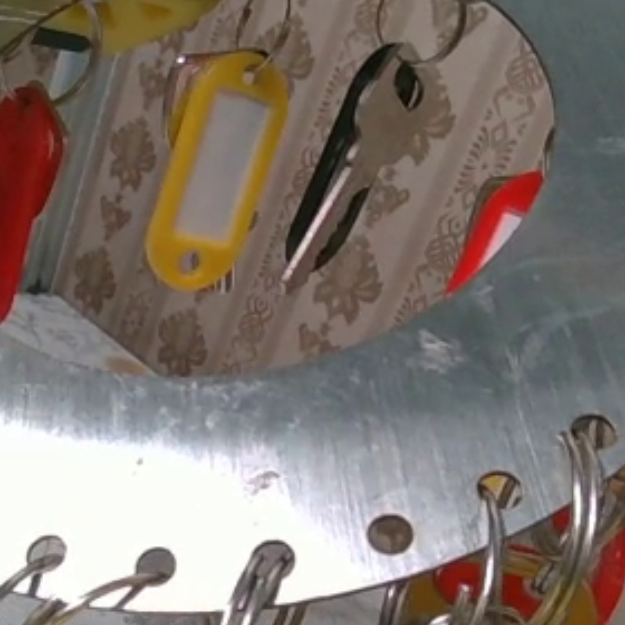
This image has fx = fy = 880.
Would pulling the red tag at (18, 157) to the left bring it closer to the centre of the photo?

No.

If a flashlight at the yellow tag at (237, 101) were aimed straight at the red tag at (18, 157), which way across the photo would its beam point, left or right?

Left.

